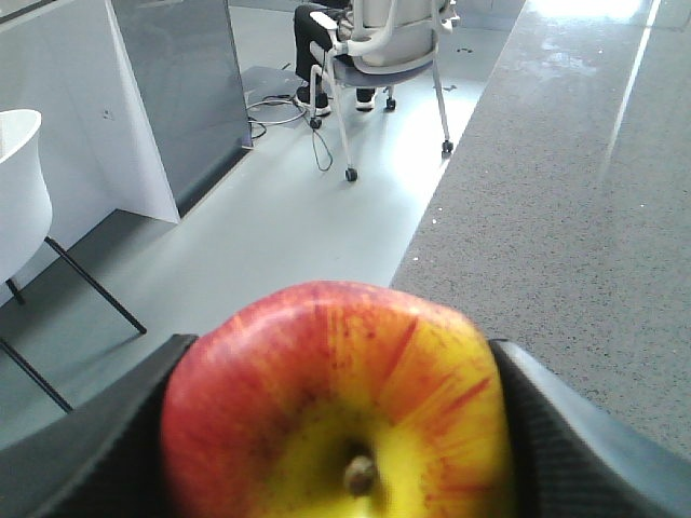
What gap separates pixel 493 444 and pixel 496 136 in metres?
0.942

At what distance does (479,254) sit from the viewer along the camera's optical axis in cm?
73.1

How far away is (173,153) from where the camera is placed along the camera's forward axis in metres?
2.101

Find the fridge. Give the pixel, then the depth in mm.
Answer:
(178, 87), 2029 mm

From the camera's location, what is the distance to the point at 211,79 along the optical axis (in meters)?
2.210

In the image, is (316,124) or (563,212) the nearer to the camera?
(563,212)

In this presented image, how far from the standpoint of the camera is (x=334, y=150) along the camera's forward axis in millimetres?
2585

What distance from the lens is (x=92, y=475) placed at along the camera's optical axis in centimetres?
7.0

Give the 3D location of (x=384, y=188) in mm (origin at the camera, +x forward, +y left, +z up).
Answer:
(2323, -181, 233)

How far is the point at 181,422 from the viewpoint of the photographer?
92mm

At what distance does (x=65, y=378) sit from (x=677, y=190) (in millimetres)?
1678

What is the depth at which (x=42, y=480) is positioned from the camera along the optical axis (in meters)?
0.067

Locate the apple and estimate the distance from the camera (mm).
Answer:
(340,400), 91 mm

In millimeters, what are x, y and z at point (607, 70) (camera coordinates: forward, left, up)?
(1149, -565, 367)

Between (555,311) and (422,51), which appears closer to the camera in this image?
(555,311)

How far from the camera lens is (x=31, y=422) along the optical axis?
5.007 ft

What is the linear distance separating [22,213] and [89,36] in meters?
0.762

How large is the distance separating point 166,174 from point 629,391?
186.8 cm

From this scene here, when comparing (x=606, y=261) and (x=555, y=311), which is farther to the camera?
(x=606, y=261)
